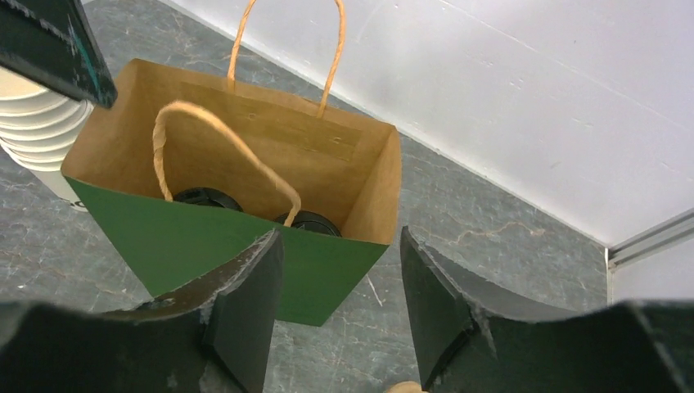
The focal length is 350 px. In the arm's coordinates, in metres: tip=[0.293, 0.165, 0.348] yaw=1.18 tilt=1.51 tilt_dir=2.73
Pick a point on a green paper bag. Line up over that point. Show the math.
Green paper bag: pixel (331, 151)
Where the gripper would land: (279, 372)
Offset right in the image ≈ 0.015 m
Offset up in the image ≈ 0.152 m
Image right, in the arm's axes = (cos(yaw), sin(yaw)) = (cos(1.18), sin(1.18)) = (0.381, 0.925)
Image up, in the arm's axes = (-sin(yaw), cos(yaw)) = (-0.925, 0.381)
Move = offset right × image right + offset up × image up = 0.015 × (0.381, 0.925) + 0.152 × (-0.925, 0.381) = (-0.135, 0.072) m
Goal = tip + move = (0.293, 0.165) + (-0.135, 0.072) = (0.158, 0.237) m
Length of the move = √((-0.135)² + 0.072²) = 0.153 m
Lined up to begin with (within 0.02 m)? 0.153 ≥ 0.02, so no
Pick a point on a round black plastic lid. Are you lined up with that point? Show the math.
Round black plastic lid: pixel (200, 196)
Where the gripper would land: (279, 372)
Offset right in the image ≈ -0.107 m
Offset up in the image ≈ 0.143 m
Image right, in the arm's axes = (cos(yaw), sin(yaw)) = (cos(1.18), sin(1.18)) = (0.381, 0.925)
Image up, in the arm's axes = (-sin(yaw), cos(yaw)) = (-0.925, 0.381)
Move = offset right × image right + offset up × image up = -0.107 × (0.381, 0.925) + 0.143 × (-0.925, 0.381) = (-0.173, -0.044) m
Goal = tip + move = (0.293, 0.165) + (-0.173, -0.044) = (0.120, 0.121) m
Length of the move = √((-0.173)² + (-0.044)²) = 0.179 m
Lined up (within 0.02 m)? 0.179 ≥ 0.02, so no
